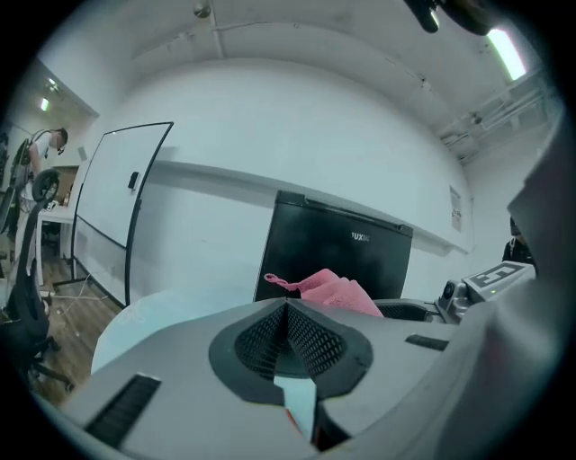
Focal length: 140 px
Depth reading at the cloth seen at (328,289)? Answer in centimeters.
13 cm
Depth reading at the spot at (356,190)? Answer in centimeters.
86 cm
Depth reading at the spot at (228,271)? Answer in centimeters.
85 cm
Depth reading at the spot at (317,225)? Answer in centimeters.
28 cm
Depth reading at the spot at (378,231)? Answer in centimeters.
29 cm
Depth reading at the spot at (313,257)? Answer in centimeters.
27 cm
how far away is the spot at (363,161) from the camera in this shot
Answer in centimeters.
88 cm
